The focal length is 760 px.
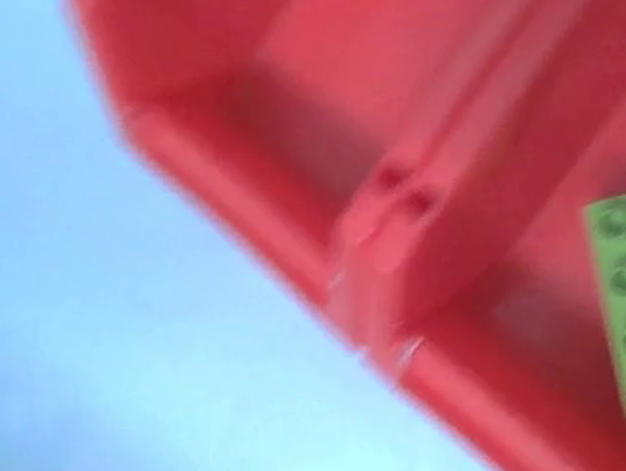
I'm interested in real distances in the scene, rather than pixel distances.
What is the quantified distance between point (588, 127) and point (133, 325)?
196 mm

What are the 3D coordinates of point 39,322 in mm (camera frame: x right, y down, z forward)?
(-119, 38, 341)

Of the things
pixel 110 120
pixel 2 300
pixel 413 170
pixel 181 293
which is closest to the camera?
pixel 413 170

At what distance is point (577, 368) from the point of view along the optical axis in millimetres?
225

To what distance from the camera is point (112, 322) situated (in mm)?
321

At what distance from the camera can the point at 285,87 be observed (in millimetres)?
282

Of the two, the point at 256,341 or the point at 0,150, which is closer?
the point at 256,341

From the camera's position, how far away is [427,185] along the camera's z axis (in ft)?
0.569

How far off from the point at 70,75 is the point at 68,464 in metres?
0.167

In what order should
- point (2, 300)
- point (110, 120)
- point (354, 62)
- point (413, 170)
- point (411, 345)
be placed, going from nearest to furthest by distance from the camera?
point (413, 170) → point (411, 345) → point (354, 62) → point (110, 120) → point (2, 300)

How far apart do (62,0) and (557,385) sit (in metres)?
0.263

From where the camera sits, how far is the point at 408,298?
0.193 metres

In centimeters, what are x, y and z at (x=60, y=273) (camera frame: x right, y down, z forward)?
(-10.8, 1.7, 33.6)

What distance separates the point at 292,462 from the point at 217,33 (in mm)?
155

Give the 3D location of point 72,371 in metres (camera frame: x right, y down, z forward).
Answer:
(-0.103, 0.059, 0.331)

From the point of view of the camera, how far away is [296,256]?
9.15 inches

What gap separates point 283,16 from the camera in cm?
28.3

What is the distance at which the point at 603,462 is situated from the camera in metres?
0.192

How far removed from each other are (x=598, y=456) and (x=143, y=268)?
195mm

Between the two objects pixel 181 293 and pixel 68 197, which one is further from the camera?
pixel 68 197

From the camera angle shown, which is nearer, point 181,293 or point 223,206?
point 223,206

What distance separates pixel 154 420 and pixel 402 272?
6.60 inches

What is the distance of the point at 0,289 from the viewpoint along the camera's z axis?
35.4cm
